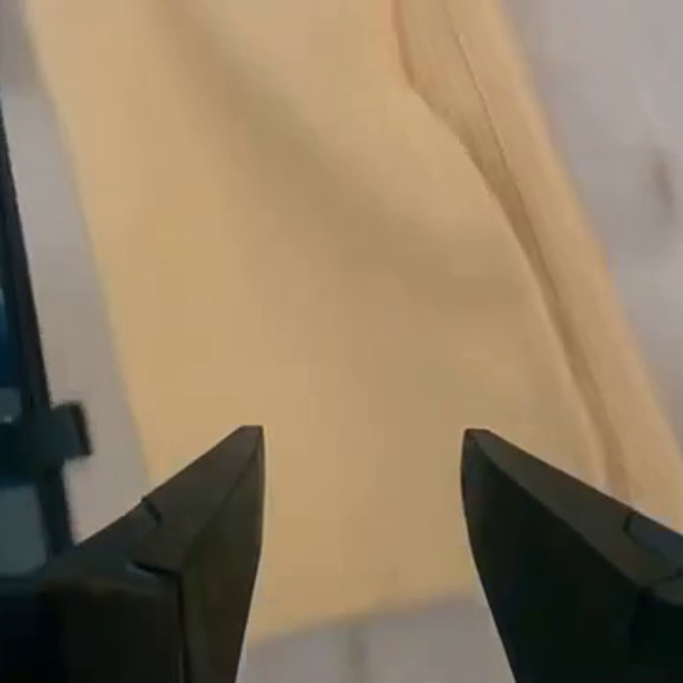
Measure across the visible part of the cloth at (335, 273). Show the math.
Actual size ≈ 18.9 cm
Edges: (115, 336), (576, 205)
Size in pixels = √((576 - 115)² + (336 - 205)²) = 479 px
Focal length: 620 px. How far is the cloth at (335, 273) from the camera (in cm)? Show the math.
Depth = focal length × actual size / size in pixels = 620 × 18.9 / 479 = 24.5 cm
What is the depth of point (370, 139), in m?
0.22
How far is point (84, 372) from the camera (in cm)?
27.7
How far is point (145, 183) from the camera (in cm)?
26.4
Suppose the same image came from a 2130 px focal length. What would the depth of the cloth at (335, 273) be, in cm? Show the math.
Depth = focal length × actual size / size in pixels = 2130 × 18.9 / 479 = 84.0 cm
